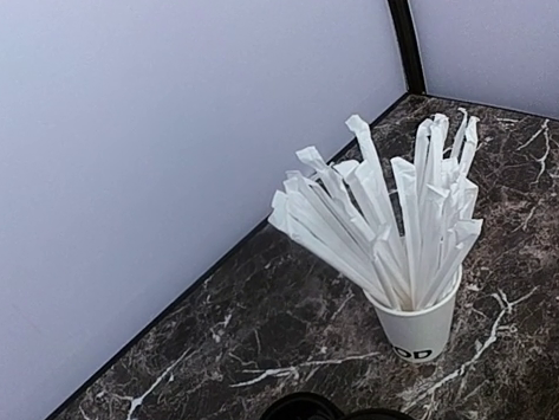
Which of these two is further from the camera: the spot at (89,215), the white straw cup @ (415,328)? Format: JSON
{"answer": "spot at (89,215)"}

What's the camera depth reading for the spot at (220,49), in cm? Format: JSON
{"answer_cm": 53.3}

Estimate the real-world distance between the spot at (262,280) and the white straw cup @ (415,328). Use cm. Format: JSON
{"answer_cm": 26.2}

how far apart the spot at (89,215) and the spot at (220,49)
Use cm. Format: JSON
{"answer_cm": 28.6}

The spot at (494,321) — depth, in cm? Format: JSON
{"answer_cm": 37.7}

